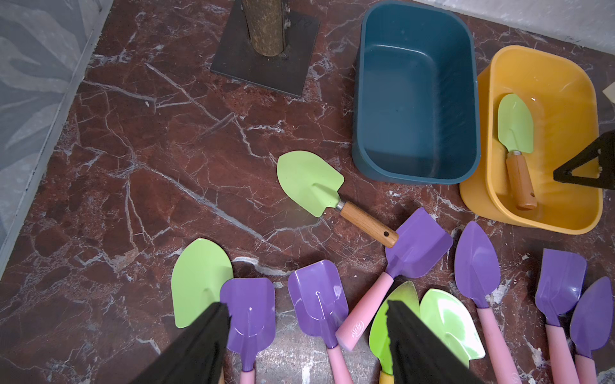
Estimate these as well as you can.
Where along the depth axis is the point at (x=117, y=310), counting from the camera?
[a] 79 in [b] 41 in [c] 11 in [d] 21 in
c
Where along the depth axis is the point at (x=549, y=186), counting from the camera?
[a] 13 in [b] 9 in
a
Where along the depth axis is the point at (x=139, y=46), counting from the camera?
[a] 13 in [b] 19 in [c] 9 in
a
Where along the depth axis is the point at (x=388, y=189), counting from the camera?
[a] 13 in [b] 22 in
a
